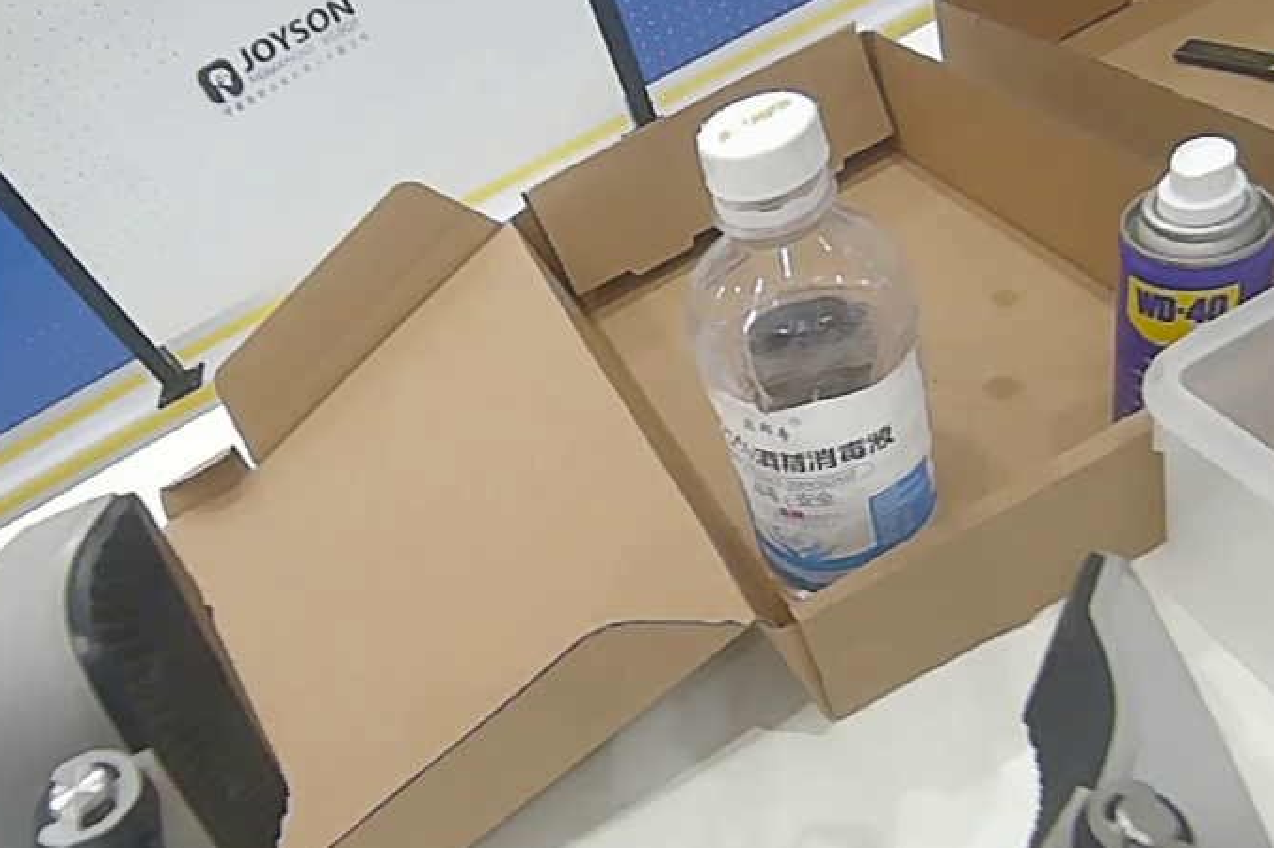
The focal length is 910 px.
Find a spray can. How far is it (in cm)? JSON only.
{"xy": [1201, 239], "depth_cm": 26.0}
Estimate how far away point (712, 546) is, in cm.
29.0
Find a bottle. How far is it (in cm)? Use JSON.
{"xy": [798, 307], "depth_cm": 23.3}
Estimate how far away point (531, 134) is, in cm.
243.1
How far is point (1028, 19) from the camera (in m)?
0.51
